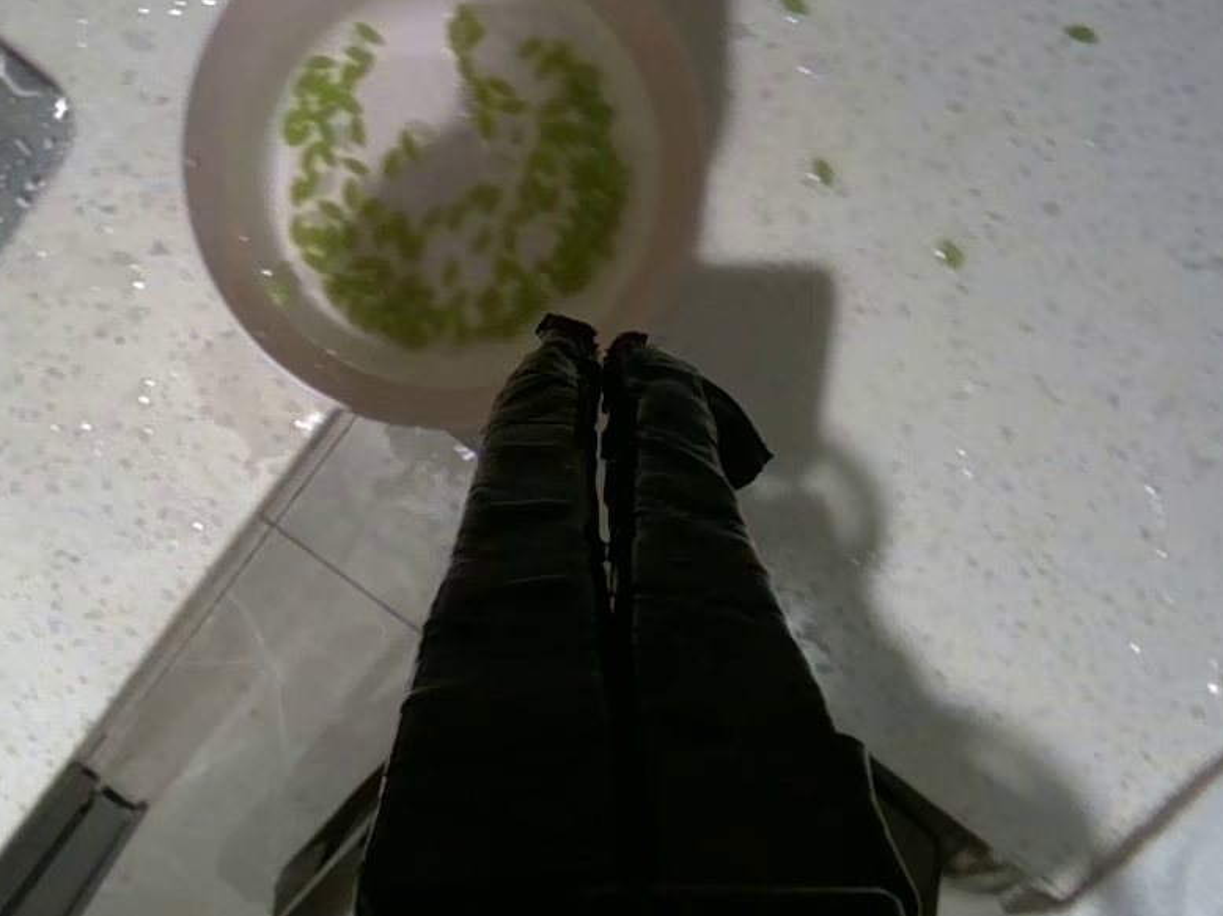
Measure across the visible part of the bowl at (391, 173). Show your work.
Real size ≈ 13.5 cm
Opposite edges: (212, 277), (667, 15)
Apparent size = sqrt((667 - 212)^2 + (277 - 15)^2) = 525 px
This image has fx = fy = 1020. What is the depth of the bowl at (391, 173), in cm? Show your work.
Depth = focal length * real size / apparent size = 1020 * 13.5 / 525 = 26.2 cm
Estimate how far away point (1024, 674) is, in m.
0.316
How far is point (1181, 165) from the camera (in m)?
0.295
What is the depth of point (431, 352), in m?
0.283
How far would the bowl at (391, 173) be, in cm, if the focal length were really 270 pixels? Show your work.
Depth = focal length * real size / apparent size = 270 * 13.5 / 525 = 6.9 cm
